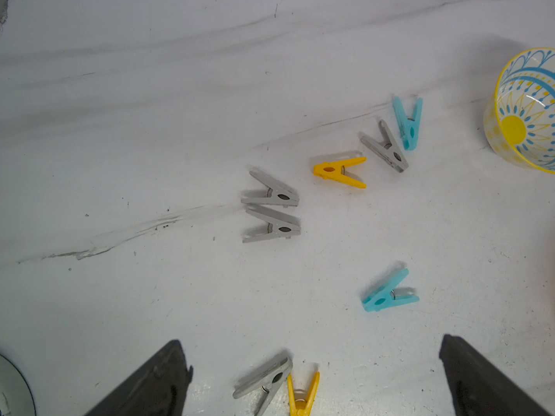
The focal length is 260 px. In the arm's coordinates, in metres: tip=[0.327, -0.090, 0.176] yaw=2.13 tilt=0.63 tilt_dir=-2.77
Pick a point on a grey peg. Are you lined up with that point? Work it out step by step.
Grey peg: pixel (387, 149)
Where the gripper would land if it went straight down: (282, 280)
Offset right in the image ≈ 0.108 m
Offset up in the image ≈ 0.126 m
Image right, in the arm's axes = (cos(yaw), sin(yaw)) = (cos(2.13), sin(2.13)) = (-0.531, 0.848)
Image up, in the arm's axes = (-sin(yaw), cos(yaw)) = (-0.848, -0.531)
Move = offset right × image right + offset up × image up = 0.108 × (-0.531, 0.848) + 0.126 × (-0.848, -0.531) = (-0.164, 0.025) m
Target = tip + move = (0.327, -0.090) + (-0.164, 0.025) = (0.163, -0.065) m
Length of the move = √((-0.164)² + 0.025²) = 0.166 m
Lined up (within 0.02 m)? 0.166 ≥ 0.02, so no
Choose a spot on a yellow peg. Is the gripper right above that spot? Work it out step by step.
Yellow peg: pixel (299, 406)
Where the gripper would land if it went straight down: (282, 280)
Offset right in the image ≈ 0.015 m
Offset up in the image ≈ -0.101 m
Image right, in the arm's axes = (cos(yaw), sin(yaw)) = (cos(2.13), sin(2.13)) = (-0.531, 0.848)
Image up, in the arm's axes = (-sin(yaw), cos(yaw)) = (-0.848, -0.531)
Move = offset right × image right + offset up × image up = 0.015 × (-0.531, 0.848) + (-0.101) × (-0.848, -0.531) = (0.078, 0.066) m
Target = tip + move = (0.327, -0.090) + (0.078, 0.066) = (0.405, -0.024) m
Length of the move = √(0.078² + 0.066²) = 0.102 m
Lined up (within 0.02 m)? 0.102 ≥ 0.02, so no
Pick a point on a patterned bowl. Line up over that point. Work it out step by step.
Patterned bowl: pixel (548, 109)
Where the gripper would land if it went straight down: (282, 280)
Offset right in the image ≈ 0.291 m
Offset up in the image ≈ 0.172 m
Image right, in the arm's axes = (cos(yaw), sin(yaw)) = (cos(2.13), sin(2.13)) = (-0.531, 0.848)
Image up, in the arm's axes = (-sin(yaw), cos(yaw)) = (-0.848, -0.531)
Move = offset right × image right + offset up × image up = 0.291 × (-0.531, 0.848) + 0.172 × (-0.848, -0.531) = (-0.300, 0.155) m
Target = tip + move = (0.327, -0.090) + (-0.300, 0.155) = (0.027, 0.065) m
Length of the move = √((-0.300)² + 0.155²) = 0.338 m
Lined up before the move (within 0.02 m)? 0.338 ≥ 0.02, so no
